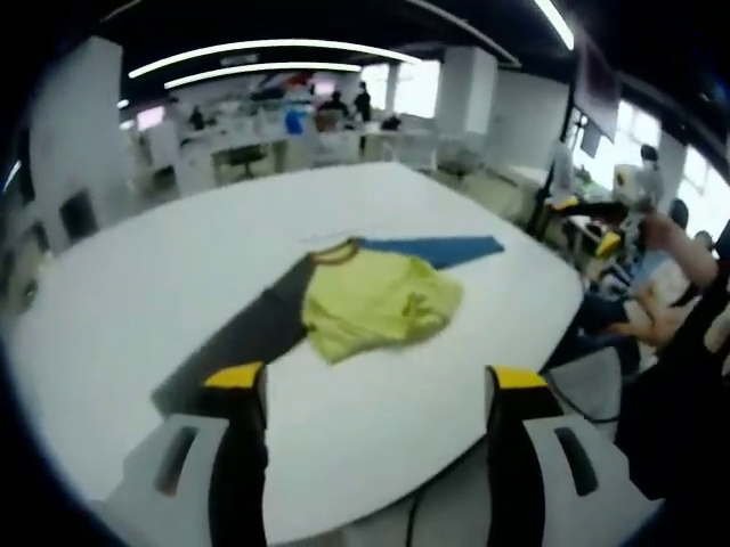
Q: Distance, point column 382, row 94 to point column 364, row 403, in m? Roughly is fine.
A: 6.69 m
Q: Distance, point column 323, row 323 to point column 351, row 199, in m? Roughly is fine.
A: 0.56 m
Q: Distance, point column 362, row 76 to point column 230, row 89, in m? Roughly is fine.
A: 3.48 m
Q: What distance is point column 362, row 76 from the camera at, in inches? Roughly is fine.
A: 201 in
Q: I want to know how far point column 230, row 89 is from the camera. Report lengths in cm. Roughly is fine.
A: 389 cm
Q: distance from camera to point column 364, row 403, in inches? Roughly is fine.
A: 12 in
